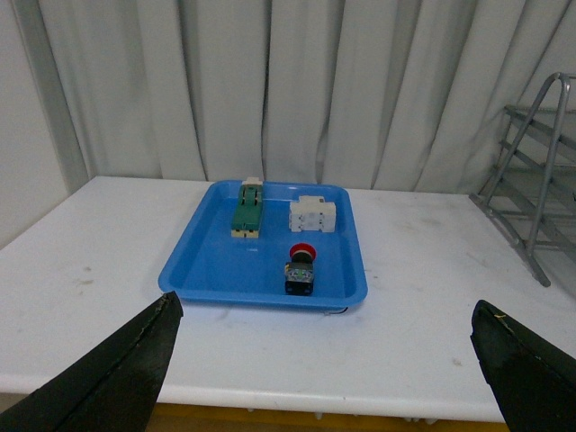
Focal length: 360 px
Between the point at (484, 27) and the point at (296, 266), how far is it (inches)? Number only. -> 18.5
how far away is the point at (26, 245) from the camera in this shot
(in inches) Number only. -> 22.2
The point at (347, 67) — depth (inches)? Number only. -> 23.7
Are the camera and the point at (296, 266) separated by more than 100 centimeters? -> no
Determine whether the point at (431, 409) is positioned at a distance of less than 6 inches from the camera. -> no
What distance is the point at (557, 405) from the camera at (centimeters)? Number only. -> 7.2
